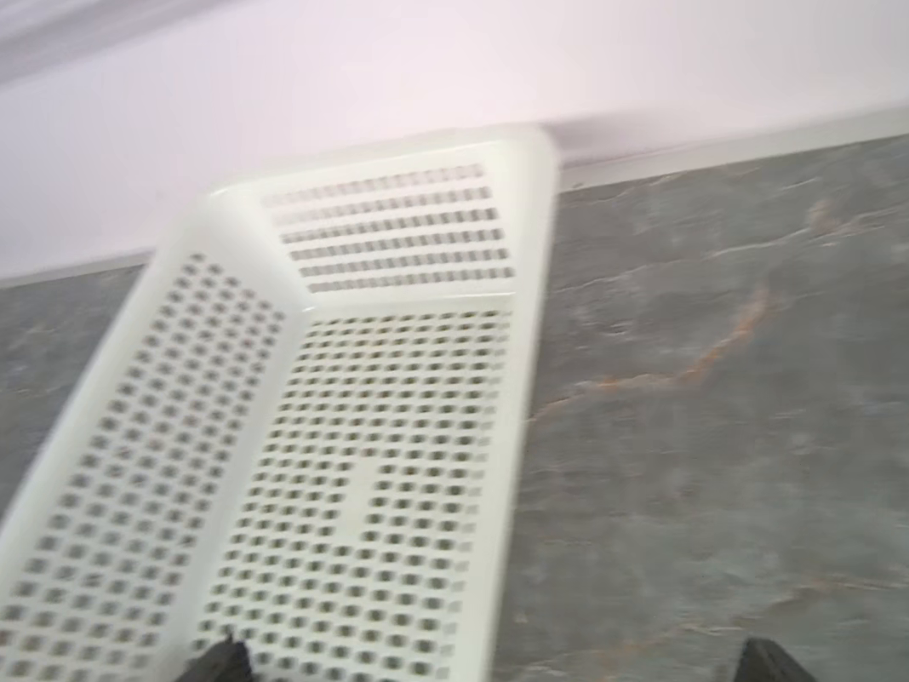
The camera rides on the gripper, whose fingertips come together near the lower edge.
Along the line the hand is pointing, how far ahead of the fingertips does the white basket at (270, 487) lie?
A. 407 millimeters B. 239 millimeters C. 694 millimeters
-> B. 239 millimeters
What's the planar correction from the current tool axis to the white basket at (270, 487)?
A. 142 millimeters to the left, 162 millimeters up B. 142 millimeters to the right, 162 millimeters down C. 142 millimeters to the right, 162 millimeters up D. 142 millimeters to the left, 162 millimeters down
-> D. 142 millimeters to the left, 162 millimeters down
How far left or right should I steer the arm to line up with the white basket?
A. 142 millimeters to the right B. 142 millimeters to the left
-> B. 142 millimeters to the left
